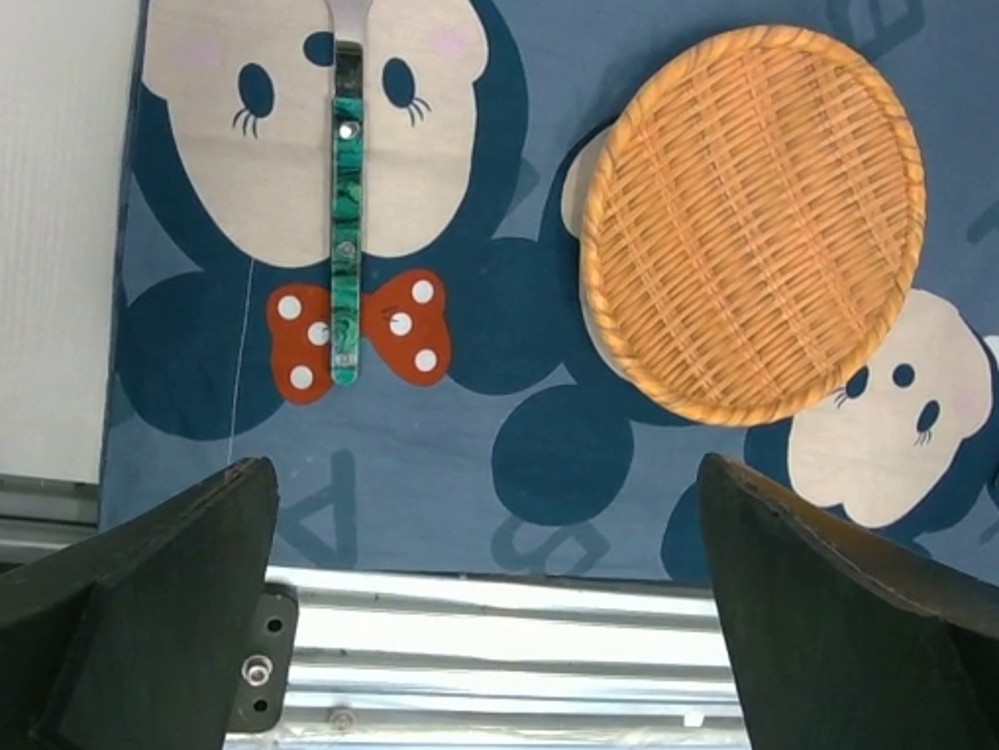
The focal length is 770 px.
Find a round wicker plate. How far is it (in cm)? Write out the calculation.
Position in the image: (754, 224)
Edge pixels: (619, 372), (884, 81)
Span in pixels = √((884 - 619)² + (372 - 81)²) = 394 px
Physical span ≈ 18.0 cm
Distance = focal length · physical span / span in pixels = 770 · 18.0 / 394 = 35.2 cm
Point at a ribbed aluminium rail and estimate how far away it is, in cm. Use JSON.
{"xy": [507, 621], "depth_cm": 38.2}
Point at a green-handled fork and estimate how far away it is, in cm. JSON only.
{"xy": [344, 201], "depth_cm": 30.5}
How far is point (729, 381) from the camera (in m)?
0.37
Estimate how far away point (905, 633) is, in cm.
7.4
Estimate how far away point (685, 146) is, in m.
0.34
